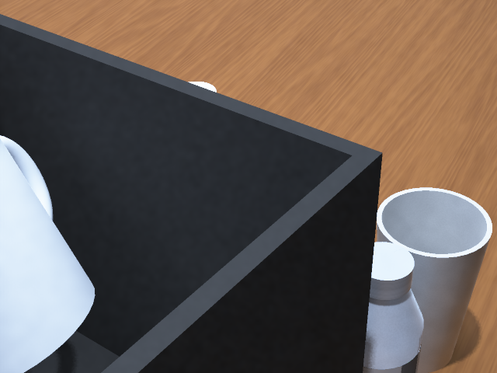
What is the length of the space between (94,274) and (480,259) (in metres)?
0.23

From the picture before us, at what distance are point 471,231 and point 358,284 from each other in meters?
0.17

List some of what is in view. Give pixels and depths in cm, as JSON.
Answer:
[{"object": "cup", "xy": [438, 273], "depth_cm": 49.1}]

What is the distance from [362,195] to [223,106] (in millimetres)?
78

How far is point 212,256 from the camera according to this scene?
0.45 meters

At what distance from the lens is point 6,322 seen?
1.234 ft

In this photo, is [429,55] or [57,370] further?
[429,55]

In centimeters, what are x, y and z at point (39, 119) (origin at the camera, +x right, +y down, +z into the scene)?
(-11.6, -3.7, 48.5)

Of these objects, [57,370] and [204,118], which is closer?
[204,118]

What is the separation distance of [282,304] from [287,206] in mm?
75

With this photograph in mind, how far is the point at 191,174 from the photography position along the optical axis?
0.43 metres

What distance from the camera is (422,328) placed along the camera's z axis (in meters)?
0.45

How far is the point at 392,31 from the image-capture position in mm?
954

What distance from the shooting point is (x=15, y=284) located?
37.6 centimetres

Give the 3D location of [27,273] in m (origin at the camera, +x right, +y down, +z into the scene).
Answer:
(-0.097, 0.038, 0.380)

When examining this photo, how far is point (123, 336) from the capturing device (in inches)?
21.47

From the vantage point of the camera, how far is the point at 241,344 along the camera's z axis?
1.024 feet

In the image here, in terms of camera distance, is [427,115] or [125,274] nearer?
[125,274]
